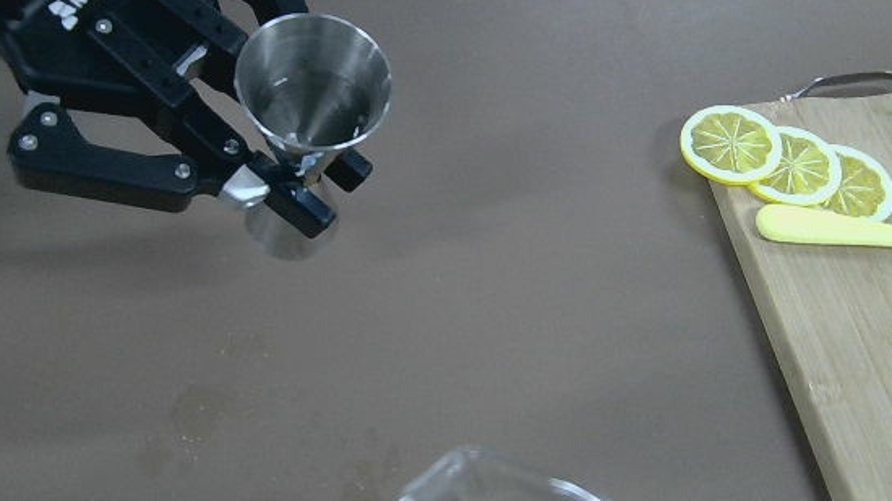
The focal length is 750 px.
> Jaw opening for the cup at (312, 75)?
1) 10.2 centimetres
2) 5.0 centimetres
2) 5.0 centimetres
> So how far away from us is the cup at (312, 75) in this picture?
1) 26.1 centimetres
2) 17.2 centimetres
1) 26.1 centimetres
